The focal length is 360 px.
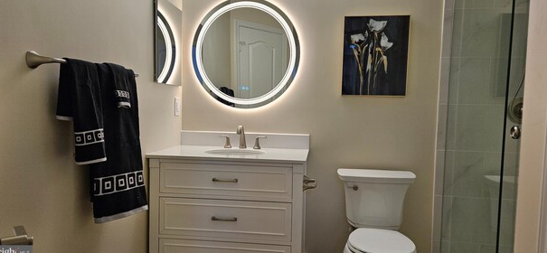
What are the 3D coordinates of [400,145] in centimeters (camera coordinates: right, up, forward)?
(82, -13, 229)

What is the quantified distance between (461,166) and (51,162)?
194cm

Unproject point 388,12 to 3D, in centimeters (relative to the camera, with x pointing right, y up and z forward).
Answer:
(73, 73, 226)

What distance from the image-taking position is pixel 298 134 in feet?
7.82

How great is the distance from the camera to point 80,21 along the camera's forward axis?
4.67 ft

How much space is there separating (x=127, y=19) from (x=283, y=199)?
1197 millimetres

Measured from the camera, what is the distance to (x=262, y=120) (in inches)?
95.5

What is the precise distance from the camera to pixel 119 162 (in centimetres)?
149

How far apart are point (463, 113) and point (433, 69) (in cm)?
41

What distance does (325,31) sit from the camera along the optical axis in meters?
2.32

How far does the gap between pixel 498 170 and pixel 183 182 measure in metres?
1.50

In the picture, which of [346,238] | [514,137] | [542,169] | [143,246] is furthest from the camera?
[346,238]

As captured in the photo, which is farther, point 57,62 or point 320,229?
point 320,229

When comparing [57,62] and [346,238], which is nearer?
[57,62]

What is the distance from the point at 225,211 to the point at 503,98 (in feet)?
4.61

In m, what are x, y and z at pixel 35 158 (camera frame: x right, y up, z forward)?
(-0.80, -0.11, 1.22)

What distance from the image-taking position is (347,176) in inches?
83.5

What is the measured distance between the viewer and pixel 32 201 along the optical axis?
1.21m

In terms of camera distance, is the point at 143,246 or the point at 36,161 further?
the point at 143,246

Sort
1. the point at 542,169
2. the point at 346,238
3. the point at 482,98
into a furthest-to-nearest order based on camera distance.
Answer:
the point at 346,238
the point at 482,98
the point at 542,169

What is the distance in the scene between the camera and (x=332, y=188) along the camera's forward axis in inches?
93.9

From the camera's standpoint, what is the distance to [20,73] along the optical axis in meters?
1.14

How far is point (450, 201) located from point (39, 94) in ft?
6.93
